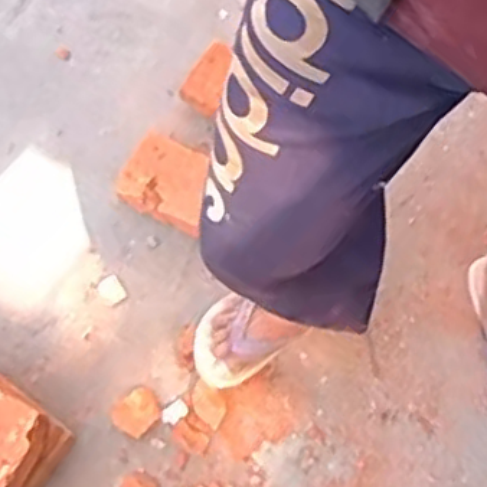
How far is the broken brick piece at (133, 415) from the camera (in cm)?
113.2
